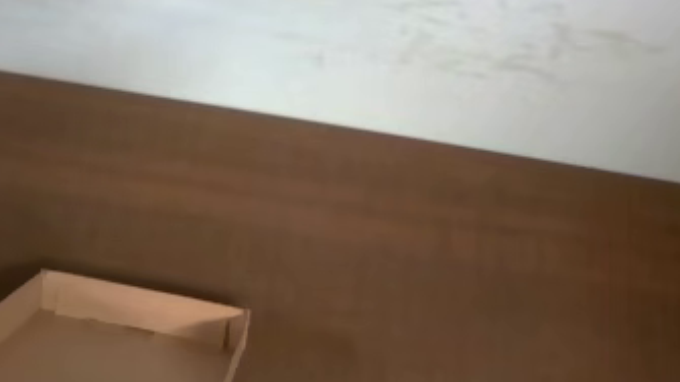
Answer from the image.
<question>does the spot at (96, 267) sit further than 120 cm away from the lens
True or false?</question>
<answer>False.</answer>
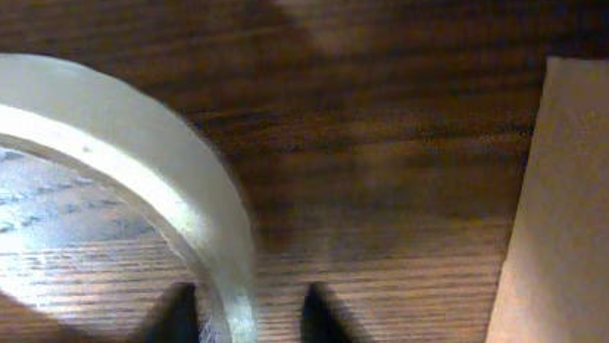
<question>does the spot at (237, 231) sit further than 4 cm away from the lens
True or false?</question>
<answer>True.</answer>
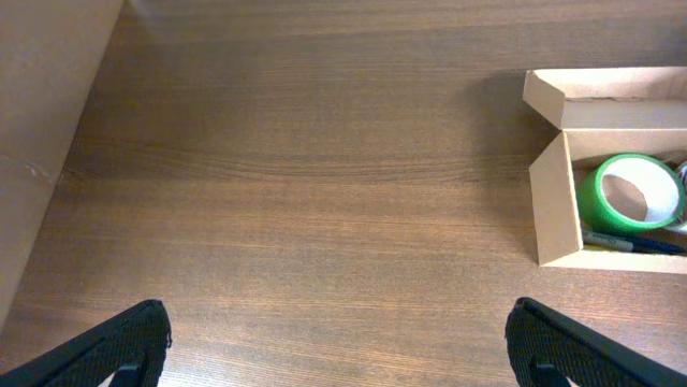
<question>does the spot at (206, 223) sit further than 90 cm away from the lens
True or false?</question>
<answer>False.</answer>
